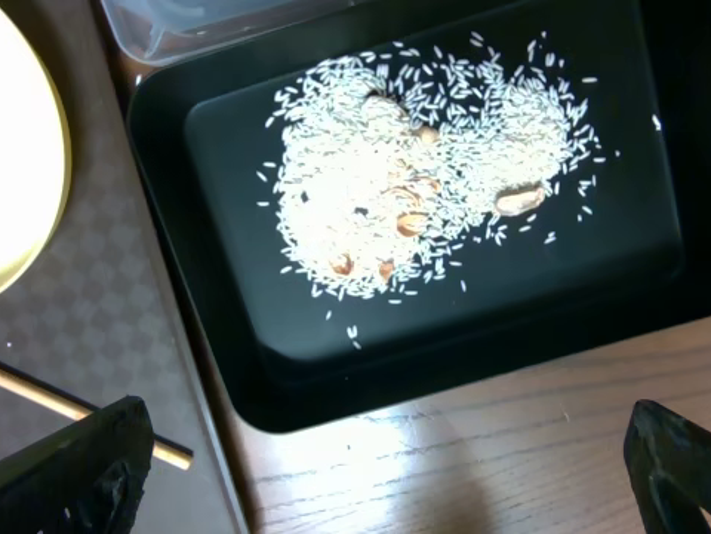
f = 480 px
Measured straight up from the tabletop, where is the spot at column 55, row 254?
0.0 centimeters
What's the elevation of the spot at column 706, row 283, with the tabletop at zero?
1.8 centimeters
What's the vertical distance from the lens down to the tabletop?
26.9 centimeters
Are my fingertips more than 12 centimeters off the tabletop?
Yep
